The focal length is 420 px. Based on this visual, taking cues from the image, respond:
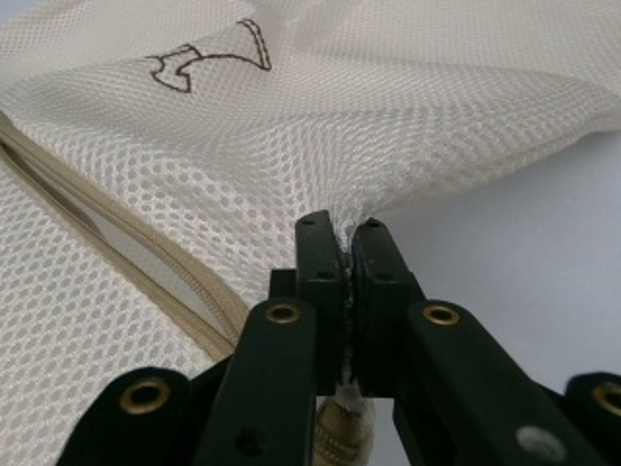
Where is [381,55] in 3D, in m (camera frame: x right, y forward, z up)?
(0.044, 0.262, 0.110)

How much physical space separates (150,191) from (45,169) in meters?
0.051

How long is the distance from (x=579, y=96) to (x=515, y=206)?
53 mm

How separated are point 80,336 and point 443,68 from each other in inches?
8.42

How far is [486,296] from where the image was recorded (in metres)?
0.179

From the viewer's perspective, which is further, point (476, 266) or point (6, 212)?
point (476, 266)

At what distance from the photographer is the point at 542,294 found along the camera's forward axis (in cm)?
17.8

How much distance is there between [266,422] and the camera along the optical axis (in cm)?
5.0

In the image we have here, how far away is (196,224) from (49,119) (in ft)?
0.341

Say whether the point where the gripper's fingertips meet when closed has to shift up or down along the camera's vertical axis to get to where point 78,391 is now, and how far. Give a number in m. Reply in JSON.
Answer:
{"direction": "down", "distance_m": 0.030}

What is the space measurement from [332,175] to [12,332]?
101 mm

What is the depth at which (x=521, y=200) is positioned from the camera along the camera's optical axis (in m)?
0.202

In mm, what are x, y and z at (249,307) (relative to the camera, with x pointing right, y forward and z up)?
(-14, 95, -17)

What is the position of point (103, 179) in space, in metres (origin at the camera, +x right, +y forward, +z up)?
(-0.063, 0.126, 0.016)

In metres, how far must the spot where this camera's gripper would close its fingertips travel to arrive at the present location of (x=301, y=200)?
0.021

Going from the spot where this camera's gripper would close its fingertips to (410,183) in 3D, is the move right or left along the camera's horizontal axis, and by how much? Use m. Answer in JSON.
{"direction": "right", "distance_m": 0.023}

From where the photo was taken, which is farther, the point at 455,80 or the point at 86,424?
the point at 455,80

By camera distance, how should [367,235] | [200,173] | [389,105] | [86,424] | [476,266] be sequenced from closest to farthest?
1. [86,424]
2. [367,235]
3. [200,173]
4. [476,266]
5. [389,105]

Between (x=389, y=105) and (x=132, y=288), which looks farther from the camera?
(x=389, y=105)

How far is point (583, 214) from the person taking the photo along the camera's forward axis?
0.196 metres

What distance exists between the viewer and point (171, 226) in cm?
11.1

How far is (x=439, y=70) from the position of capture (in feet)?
0.744

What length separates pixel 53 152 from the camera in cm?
14.4

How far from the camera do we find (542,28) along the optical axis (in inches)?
10.32

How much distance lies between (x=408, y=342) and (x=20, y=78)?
12.65 inches

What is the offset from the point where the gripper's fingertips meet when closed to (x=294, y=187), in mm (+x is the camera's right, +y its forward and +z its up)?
(-11, 17, 20)

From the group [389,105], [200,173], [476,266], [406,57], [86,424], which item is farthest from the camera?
[406,57]
